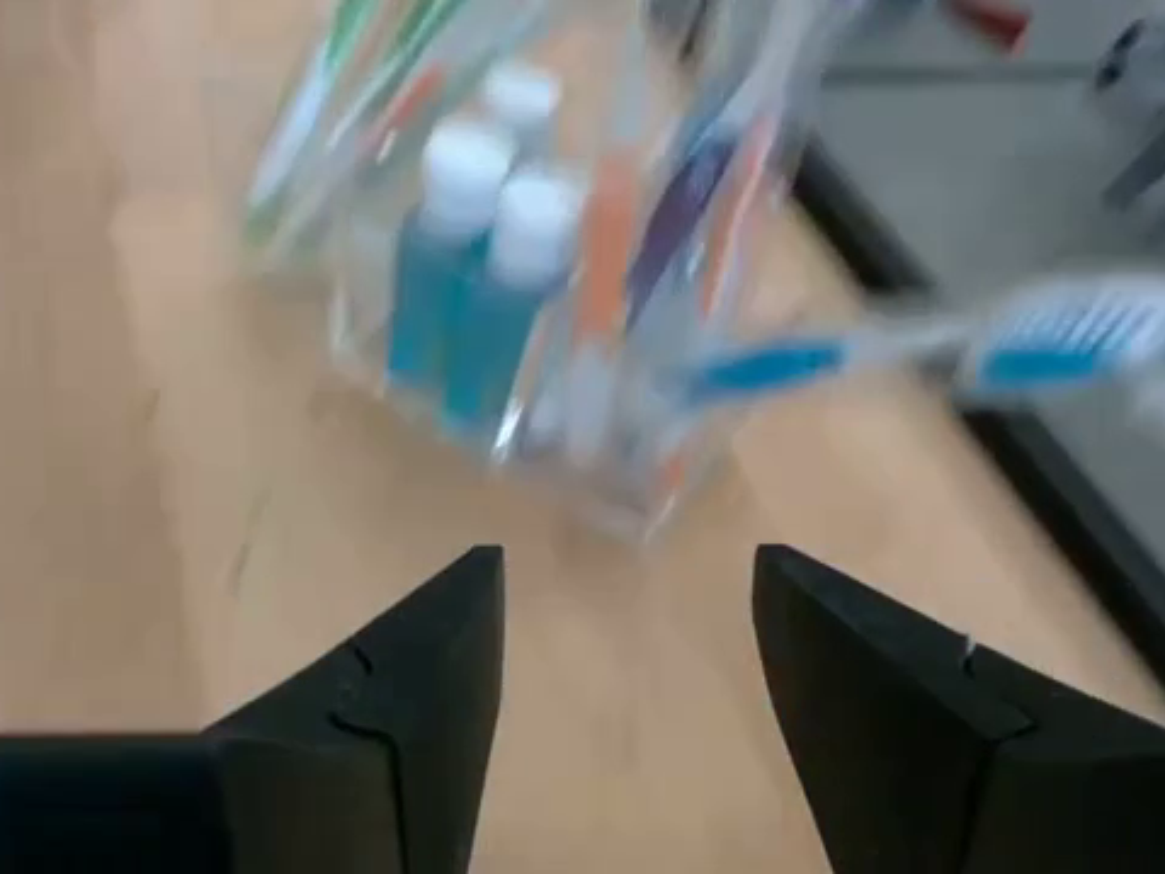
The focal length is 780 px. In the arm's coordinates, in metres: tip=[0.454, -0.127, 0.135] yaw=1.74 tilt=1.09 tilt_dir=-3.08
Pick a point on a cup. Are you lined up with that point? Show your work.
Cup: at (498, 316)
Going straight down, the gripper lands at: (491, 824)
Error right in the picture: about -0.017 m
Error up in the picture: about 0.105 m
Picture right, in the arm's axes = (cos(yaw), sin(yaw)) = (cos(1.74), sin(1.74)) = (-0.168, 0.986)
Picture up, in the arm's axes = (-sin(yaw), cos(yaw)) = (-0.986, -0.168)
Move = error right * picture right + error up * picture up = -0.017 * (-0.168, 0.986) + 0.105 * (-0.986, -0.168) = (-0.101, -0.034) m
New position = tip + move = (0.454, -0.127) + (-0.101, -0.034) = (0.353, -0.161) m
Length of the move = sqrt((-0.101)^2 + (-0.034)^2) = 0.107 m
Lined up (within 0.02 m)? 0.107 >= 0.02, so no
